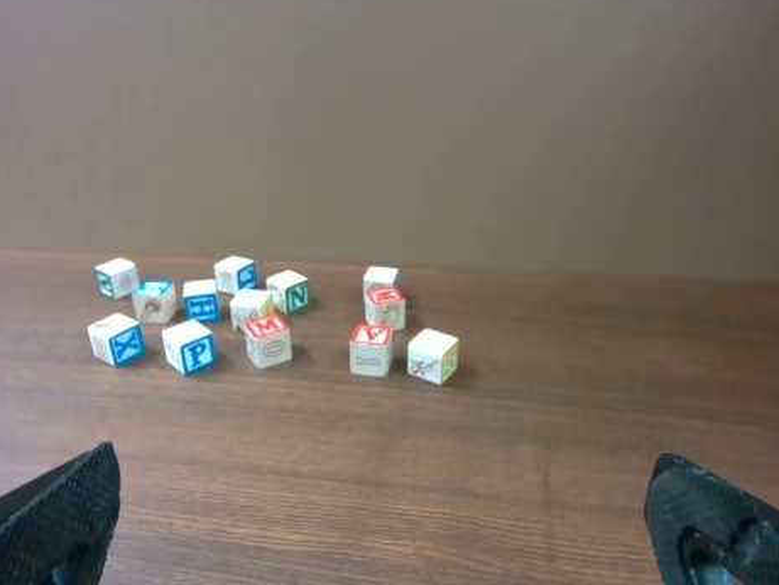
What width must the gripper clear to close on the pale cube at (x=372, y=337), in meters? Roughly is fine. 0.03 m.
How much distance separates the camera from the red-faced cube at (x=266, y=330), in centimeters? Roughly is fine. 45 cm.
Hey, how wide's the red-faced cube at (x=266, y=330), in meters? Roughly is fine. 0.03 m.
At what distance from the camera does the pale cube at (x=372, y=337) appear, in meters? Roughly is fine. 0.44 m.
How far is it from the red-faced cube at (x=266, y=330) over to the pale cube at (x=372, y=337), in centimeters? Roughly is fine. 9 cm.
